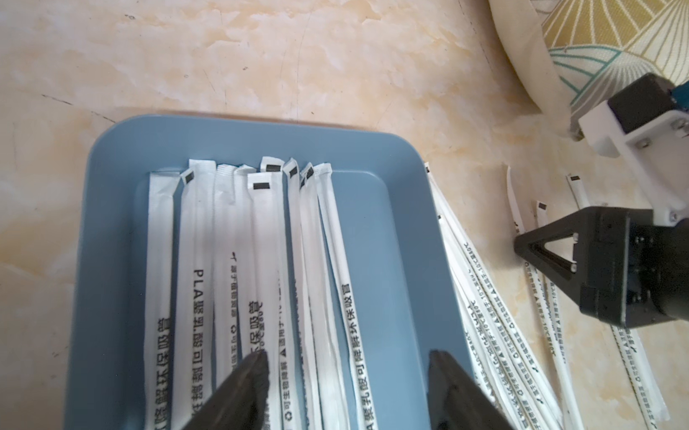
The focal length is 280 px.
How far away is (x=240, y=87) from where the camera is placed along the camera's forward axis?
201 millimetres

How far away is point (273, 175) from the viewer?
179 millimetres

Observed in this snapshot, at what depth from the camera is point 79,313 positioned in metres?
0.106

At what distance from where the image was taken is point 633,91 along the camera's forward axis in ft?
0.601

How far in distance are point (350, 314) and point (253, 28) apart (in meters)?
0.215

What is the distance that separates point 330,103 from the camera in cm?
22.7

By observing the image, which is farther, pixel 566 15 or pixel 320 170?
pixel 566 15

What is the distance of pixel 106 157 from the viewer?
12.9 cm

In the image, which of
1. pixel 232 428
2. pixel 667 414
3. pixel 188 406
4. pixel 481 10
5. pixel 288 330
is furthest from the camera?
pixel 481 10

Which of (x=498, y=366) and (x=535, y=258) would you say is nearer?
(x=498, y=366)

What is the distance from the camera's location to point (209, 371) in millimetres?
144

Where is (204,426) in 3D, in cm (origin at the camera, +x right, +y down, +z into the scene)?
(-3.2, 4.5, 6.5)

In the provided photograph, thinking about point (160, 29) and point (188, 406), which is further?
point (160, 29)

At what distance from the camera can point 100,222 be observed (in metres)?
0.124

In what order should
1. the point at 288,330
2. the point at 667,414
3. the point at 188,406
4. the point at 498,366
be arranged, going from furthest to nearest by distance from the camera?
the point at 667,414, the point at 498,366, the point at 288,330, the point at 188,406

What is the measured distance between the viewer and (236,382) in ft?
0.264

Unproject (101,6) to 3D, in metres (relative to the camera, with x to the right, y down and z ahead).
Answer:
(-0.158, -0.127, 0.179)

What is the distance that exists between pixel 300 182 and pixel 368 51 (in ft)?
0.497

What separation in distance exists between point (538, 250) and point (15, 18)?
0.397 m

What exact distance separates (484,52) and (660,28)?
0.500ft

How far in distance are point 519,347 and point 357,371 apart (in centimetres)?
14.6

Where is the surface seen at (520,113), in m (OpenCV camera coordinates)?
(0.205, -0.112, 0.326)

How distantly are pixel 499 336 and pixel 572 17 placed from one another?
0.251 m
